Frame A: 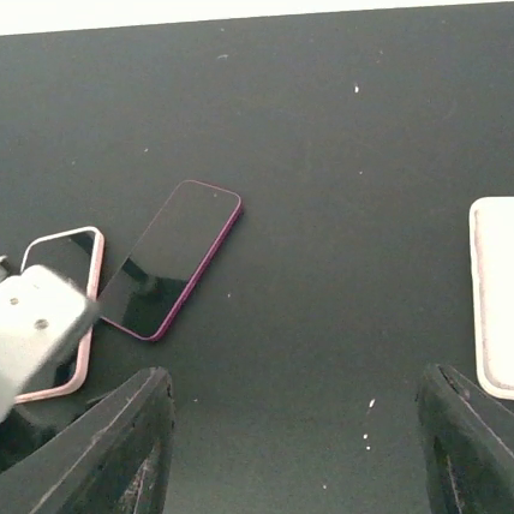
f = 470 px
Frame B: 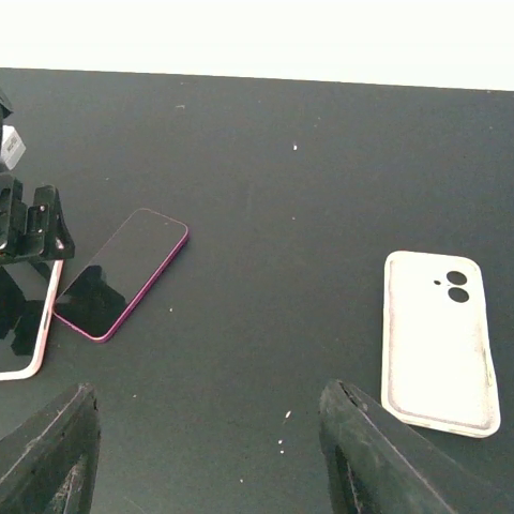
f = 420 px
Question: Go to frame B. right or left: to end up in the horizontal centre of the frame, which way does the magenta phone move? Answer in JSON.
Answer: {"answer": "right"}

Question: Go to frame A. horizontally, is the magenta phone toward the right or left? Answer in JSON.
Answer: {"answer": "left"}

